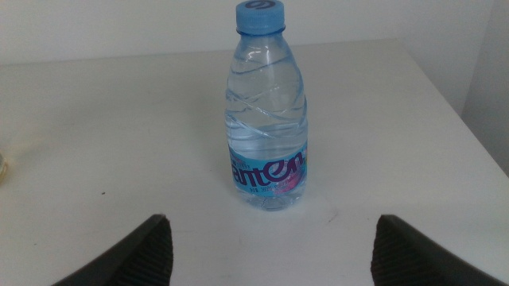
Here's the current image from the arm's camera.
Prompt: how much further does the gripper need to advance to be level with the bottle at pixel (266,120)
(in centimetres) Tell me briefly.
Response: Roughly 15.0 cm ahead of the tips.

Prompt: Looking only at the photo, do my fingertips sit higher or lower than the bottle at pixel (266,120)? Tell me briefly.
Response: In the photo, the fingertips appear lower than the bottle at pixel (266,120).

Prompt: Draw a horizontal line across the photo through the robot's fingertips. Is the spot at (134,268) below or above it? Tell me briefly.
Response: The spot at (134,268) appears below the robot's fingertips in the photo.

